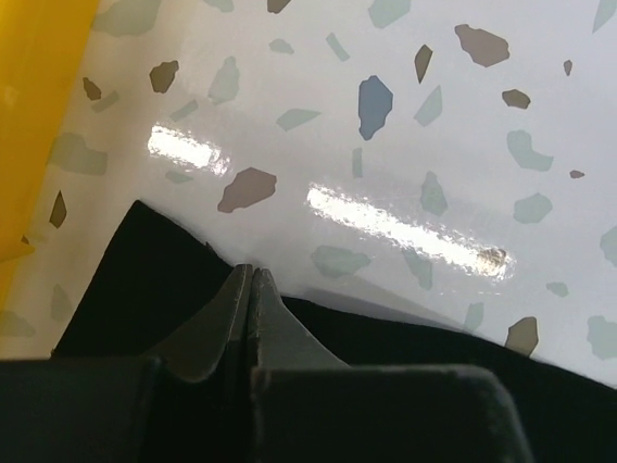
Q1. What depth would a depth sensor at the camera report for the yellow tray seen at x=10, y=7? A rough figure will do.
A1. 9 centimetres

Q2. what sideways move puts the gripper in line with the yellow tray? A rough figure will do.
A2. Left 5 centimetres

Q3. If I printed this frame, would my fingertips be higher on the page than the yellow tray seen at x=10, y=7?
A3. No

